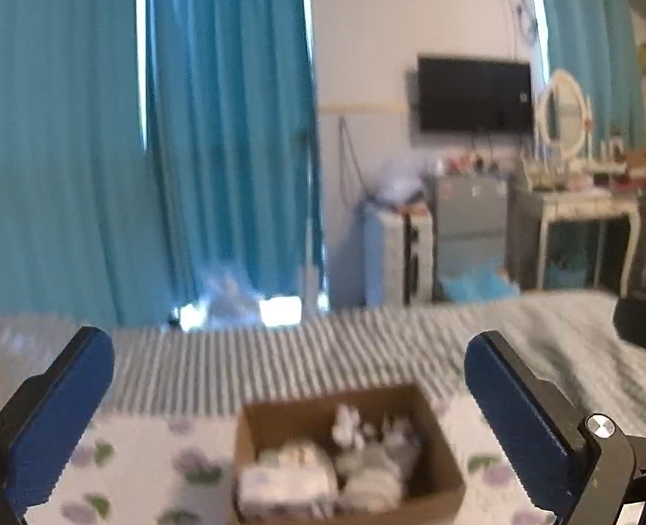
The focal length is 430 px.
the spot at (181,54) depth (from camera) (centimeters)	208.2
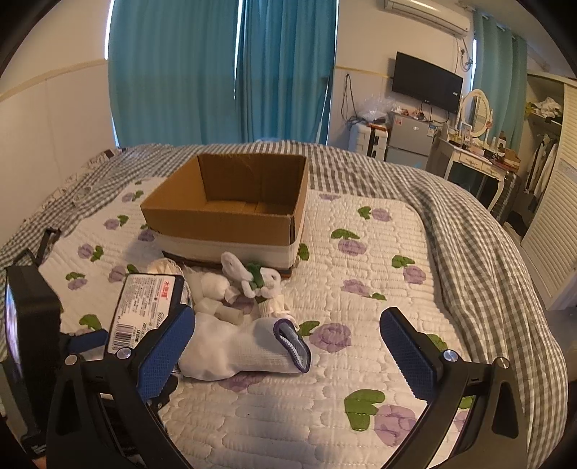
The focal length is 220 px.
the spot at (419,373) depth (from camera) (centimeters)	6.3
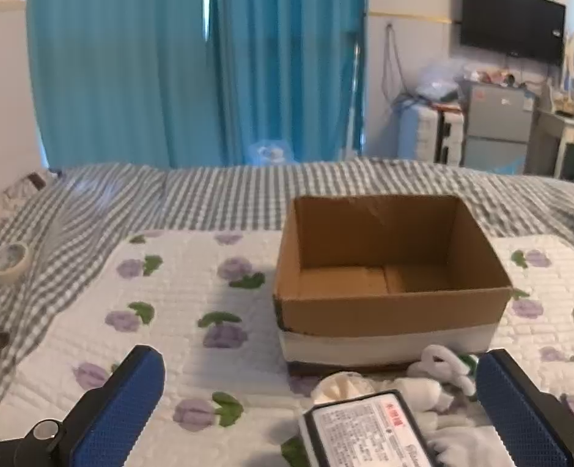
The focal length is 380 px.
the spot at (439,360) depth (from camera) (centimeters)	31.2
